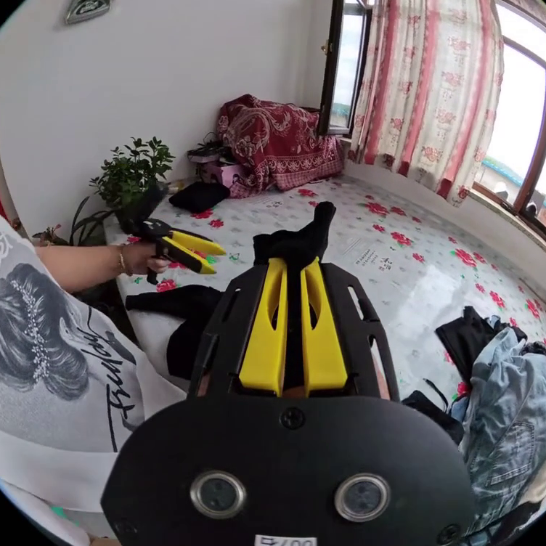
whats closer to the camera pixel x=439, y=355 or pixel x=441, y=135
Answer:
pixel x=439, y=355
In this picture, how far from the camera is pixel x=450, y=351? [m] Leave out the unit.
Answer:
0.65
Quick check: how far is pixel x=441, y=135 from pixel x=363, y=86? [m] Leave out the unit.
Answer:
0.87
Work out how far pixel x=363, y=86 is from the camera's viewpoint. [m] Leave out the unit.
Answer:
1.30
